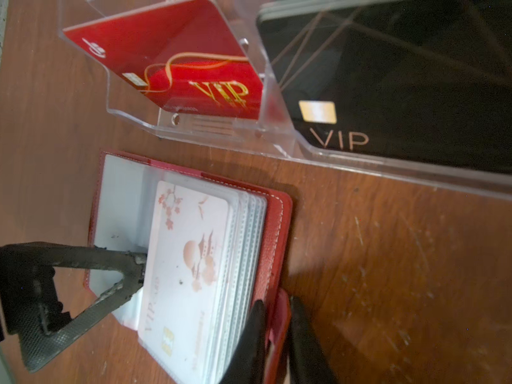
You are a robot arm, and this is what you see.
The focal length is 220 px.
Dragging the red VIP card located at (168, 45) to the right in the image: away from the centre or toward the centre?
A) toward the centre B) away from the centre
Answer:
A
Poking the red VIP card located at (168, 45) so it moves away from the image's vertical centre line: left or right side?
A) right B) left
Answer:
A
